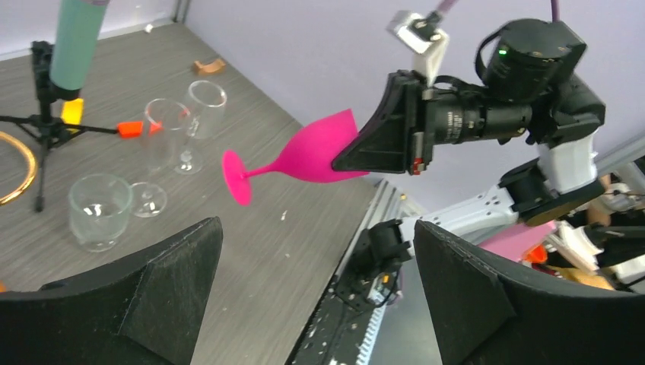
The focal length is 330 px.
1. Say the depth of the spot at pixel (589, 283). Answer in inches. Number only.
51.2
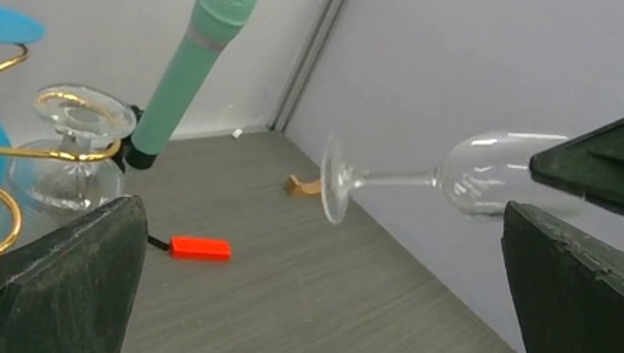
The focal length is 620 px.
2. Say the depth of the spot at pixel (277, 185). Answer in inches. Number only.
40.1
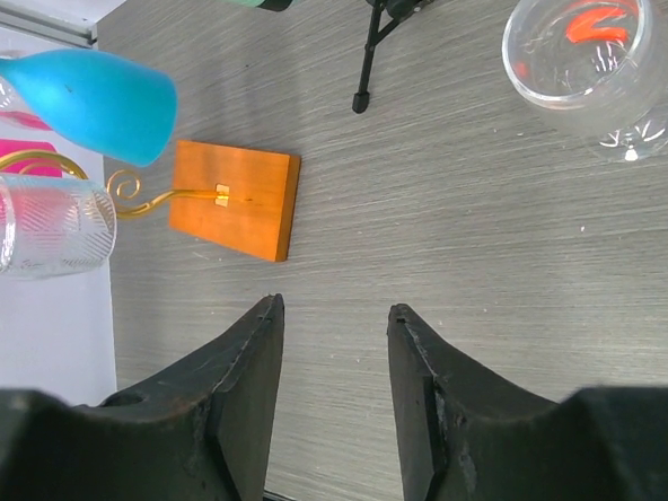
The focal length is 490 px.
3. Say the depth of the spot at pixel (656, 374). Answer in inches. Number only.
13.4
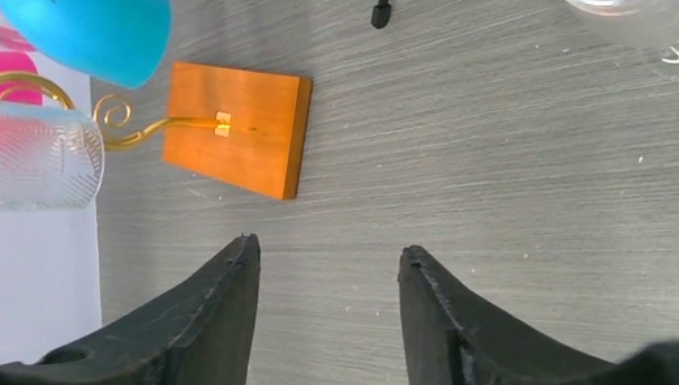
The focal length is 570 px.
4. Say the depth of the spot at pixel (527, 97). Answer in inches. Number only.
16.2
